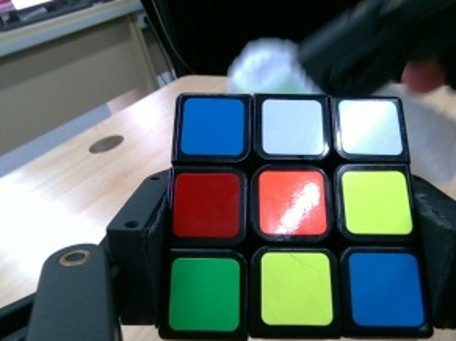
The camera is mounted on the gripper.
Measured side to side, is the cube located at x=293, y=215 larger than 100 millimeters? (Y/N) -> N
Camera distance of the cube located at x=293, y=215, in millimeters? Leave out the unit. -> 83
